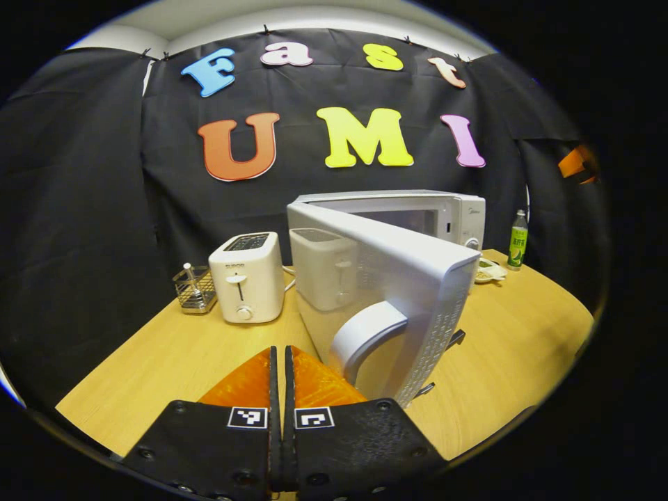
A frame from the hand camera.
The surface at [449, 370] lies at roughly 10.2 inches from the camera.
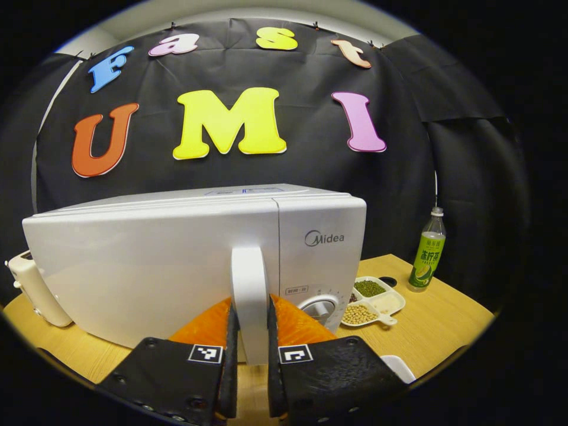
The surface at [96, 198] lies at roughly 15.1 inches from the camera.
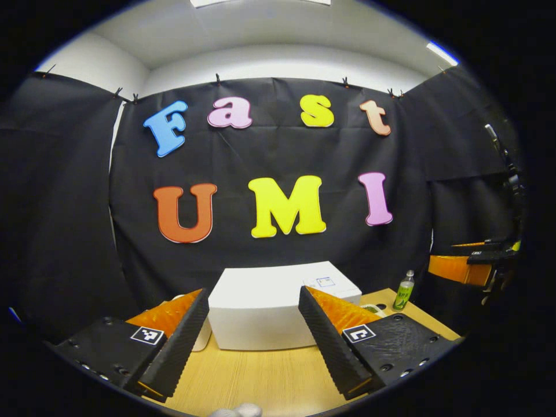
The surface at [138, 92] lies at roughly 27.8 inches from the camera.
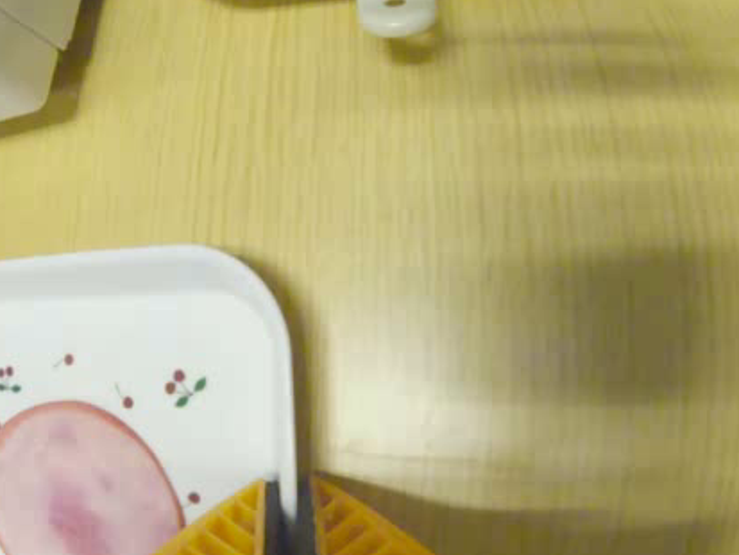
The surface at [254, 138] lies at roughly 6.7 inches from the camera.
